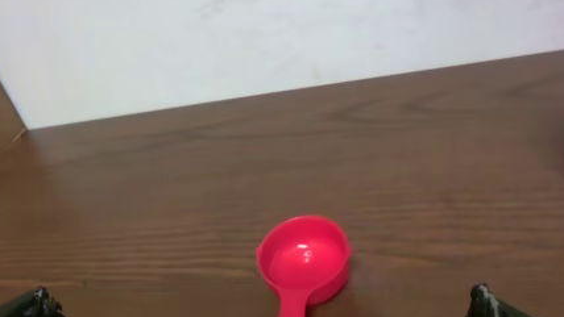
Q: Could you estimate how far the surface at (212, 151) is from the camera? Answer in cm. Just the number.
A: 51
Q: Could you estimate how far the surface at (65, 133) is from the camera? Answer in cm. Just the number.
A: 66
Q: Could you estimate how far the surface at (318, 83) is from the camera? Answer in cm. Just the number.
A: 62
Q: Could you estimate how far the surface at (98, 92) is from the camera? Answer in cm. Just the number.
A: 66
